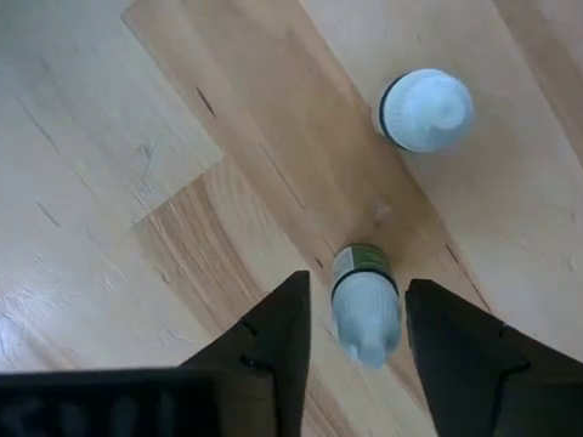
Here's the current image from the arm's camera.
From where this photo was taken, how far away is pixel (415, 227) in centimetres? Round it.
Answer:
About 12 centimetres from the camera.
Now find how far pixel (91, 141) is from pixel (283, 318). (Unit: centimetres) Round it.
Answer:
About 9 centimetres.
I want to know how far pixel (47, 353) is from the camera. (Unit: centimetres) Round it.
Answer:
Roughly 15 centimetres.
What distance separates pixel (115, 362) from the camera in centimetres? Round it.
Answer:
Roughly 15 centimetres.
